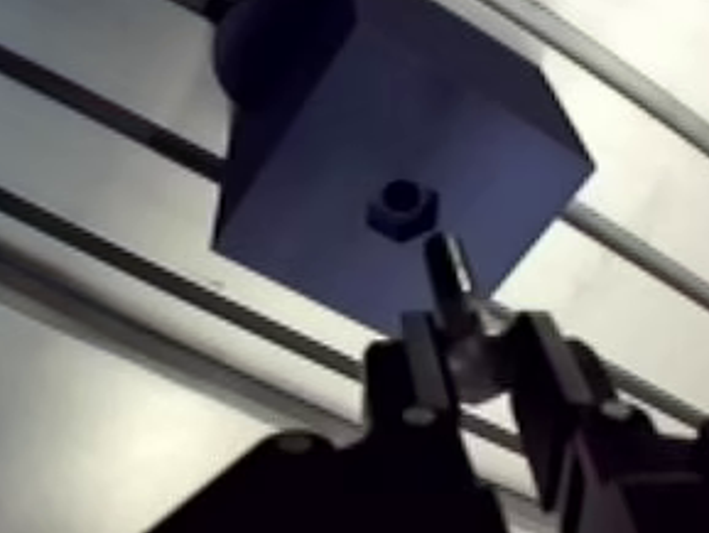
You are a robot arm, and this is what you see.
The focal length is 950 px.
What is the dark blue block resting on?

The dark blue block is on a light-coloured surface with long grooves.

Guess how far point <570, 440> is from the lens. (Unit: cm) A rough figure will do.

14 centimetres, roughly.

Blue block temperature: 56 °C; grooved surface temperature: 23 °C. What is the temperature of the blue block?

56 °C

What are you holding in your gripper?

A shiny metal peg

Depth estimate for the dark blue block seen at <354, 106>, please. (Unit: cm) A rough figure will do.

The dark blue block seen at <354, 106> sits about 23 centimetres away.

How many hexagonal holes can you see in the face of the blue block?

One

